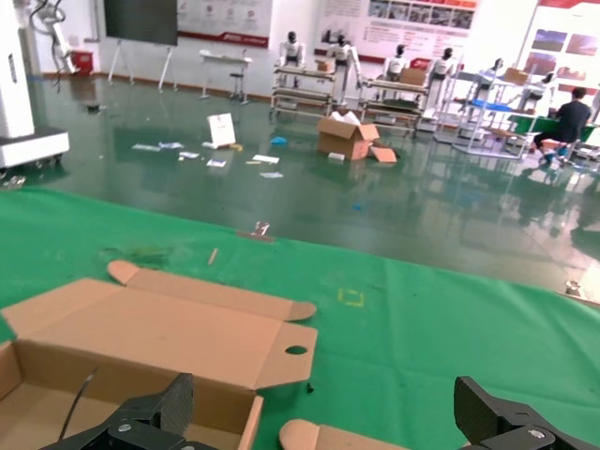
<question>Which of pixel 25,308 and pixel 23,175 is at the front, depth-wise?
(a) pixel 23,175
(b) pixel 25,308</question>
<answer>b</answer>
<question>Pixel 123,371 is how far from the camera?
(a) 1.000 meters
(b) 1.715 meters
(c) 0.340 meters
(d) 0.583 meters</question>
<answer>c</answer>
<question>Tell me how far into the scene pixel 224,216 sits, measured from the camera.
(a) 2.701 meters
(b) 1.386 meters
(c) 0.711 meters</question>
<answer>a</answer>
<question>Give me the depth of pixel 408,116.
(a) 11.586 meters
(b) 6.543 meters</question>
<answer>b</answer>
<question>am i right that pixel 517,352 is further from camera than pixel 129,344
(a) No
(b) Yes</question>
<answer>b</answer>
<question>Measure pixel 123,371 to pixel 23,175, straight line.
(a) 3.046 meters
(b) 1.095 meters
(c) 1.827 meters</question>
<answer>a</answer>
